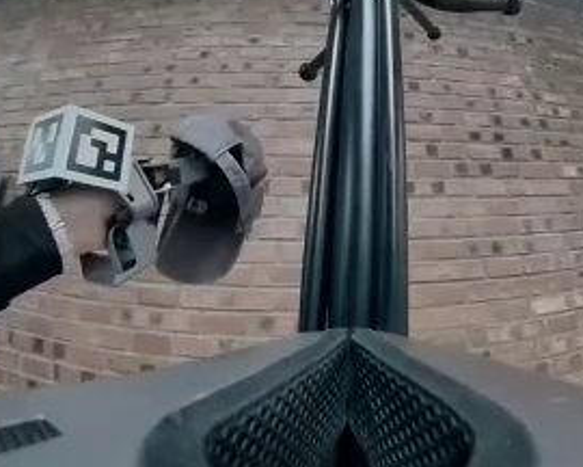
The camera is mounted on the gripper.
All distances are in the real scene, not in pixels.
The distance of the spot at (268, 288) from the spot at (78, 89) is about 92.2 centimeters.
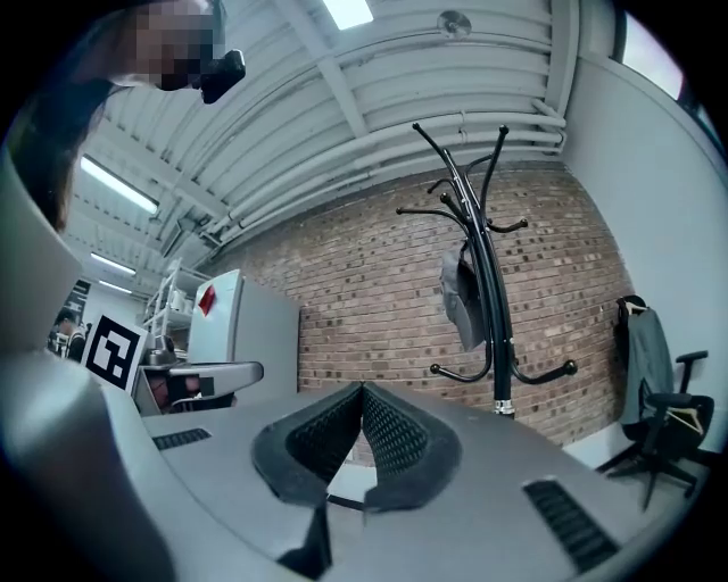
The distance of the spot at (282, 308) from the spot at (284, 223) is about 113.4 centimeters.
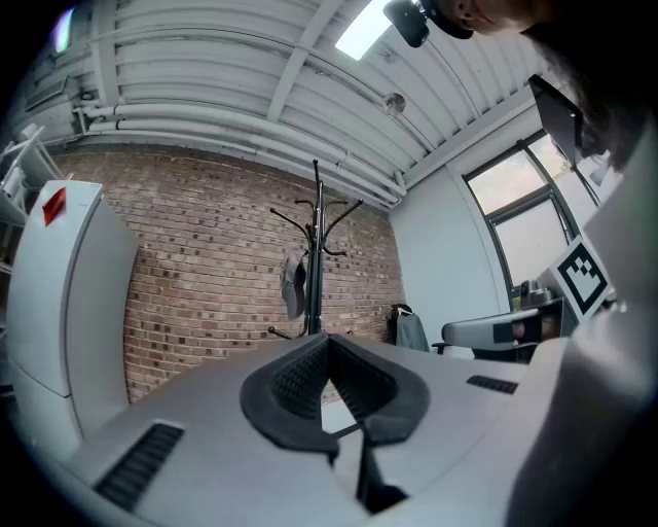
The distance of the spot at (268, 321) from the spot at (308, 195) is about 126.0 centimeters.
